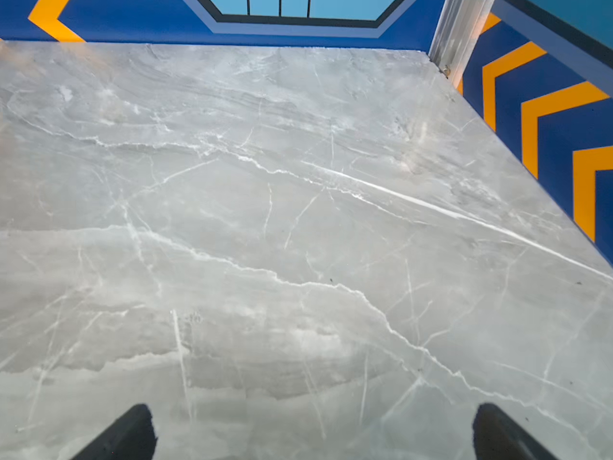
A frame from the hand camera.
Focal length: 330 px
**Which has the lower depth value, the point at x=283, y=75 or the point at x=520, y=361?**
the point at x=520, y=361

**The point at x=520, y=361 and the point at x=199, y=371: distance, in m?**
0.163 metres

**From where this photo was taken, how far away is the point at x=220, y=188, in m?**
0.229 metres

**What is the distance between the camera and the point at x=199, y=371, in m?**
0.152 metres

